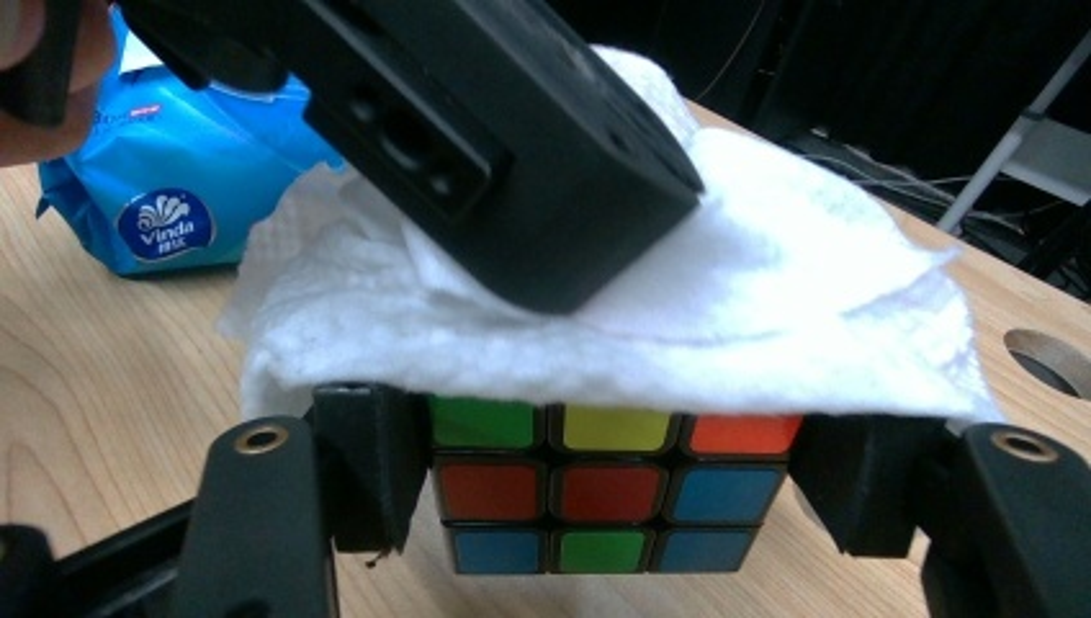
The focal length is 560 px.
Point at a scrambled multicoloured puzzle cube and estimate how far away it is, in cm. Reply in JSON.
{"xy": [585, 490], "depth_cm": 8.9}
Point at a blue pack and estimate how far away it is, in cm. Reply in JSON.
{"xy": [191, 158], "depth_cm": 21.4}
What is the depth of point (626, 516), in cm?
9.3
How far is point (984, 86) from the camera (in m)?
1.59
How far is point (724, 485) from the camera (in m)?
0.09
